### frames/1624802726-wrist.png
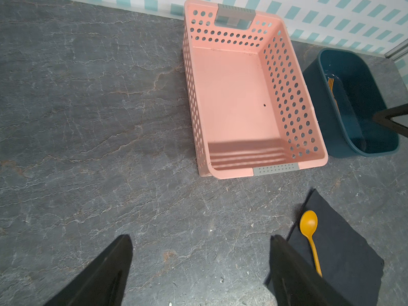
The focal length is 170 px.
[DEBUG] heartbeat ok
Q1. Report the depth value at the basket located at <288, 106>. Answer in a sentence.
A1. In this image, the depth of the basket located at <288, 106> is roughly 0.349 m.

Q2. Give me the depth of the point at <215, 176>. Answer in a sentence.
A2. Along the camera's viewing axis, the point at <215, 176> is 0.222 m out.

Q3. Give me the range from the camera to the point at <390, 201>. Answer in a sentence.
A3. Relative to the camera, the point at <390, 201> sits at a depth of 0.418 m.

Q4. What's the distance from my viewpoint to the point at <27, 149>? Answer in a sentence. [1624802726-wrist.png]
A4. The range from the camera to the point at <27, 149> is 0.241 m.

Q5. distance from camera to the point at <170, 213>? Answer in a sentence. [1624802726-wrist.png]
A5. The camera is separated from the point at <170, 213> by 0.274 m.

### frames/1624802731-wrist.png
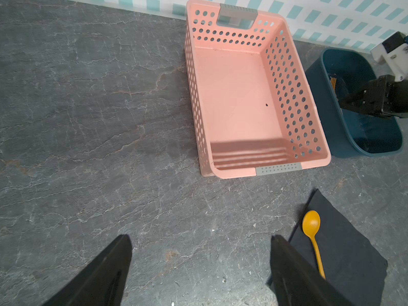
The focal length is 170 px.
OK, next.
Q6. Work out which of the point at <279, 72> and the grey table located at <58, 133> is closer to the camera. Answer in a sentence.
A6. Depth-wise, of the point at <279, 72> and the grey table located at <58, 133>, the nearer is the grey table located at <58, 133>.

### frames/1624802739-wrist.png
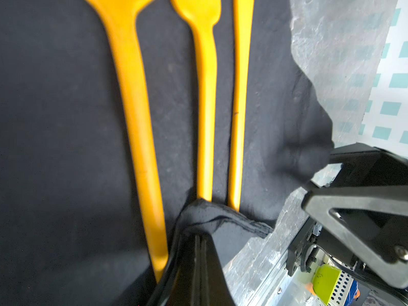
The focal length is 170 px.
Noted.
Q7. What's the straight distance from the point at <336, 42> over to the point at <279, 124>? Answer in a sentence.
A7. Taking depth into account, the point at <336, 42> and the point at <279, 124> are 0.127 m apart.

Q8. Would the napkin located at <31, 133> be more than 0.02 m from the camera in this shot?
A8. yes

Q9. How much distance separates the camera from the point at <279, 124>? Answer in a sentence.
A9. From the look of it, the point at <279, 124> is 0.128 m from the camera.

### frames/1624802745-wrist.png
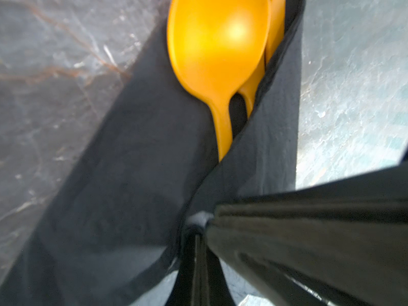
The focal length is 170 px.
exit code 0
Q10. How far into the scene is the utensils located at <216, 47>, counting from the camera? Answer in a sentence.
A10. From the viewpoint of this photo, the utensils located at <216, 47> are 0.065 m away.

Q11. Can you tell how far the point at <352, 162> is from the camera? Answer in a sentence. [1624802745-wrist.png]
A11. The estimated depth of the point at <352, 162> from the camera is 0.209 m.

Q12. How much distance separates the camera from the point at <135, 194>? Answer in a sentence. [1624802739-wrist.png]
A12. From where the picture was taken, the point at <135, 194> is about 0.067 m away.

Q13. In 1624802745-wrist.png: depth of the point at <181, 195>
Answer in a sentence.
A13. Relative to the camera, the point at <181, 195> sits at a depth of 0.082 m.

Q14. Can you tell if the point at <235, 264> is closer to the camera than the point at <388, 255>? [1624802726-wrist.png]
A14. yes

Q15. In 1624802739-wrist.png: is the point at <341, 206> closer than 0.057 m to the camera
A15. no

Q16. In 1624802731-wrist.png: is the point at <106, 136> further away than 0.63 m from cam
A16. no

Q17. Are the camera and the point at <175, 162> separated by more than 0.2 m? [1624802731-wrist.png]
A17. yes

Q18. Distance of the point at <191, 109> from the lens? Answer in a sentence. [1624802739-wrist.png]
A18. Relative to the camera, the point at <191, 109> sits at a depth of 0.073 m.

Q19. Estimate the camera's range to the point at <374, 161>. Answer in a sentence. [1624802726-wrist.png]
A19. The camera sees the point at <374, 161> at a depth of 0.440 m.

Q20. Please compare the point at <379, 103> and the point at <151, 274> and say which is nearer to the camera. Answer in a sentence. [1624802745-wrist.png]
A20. Comparing the point at <379, 103> with the point at <151, 274>, the nearer to the camera is the point at <151, 274>.

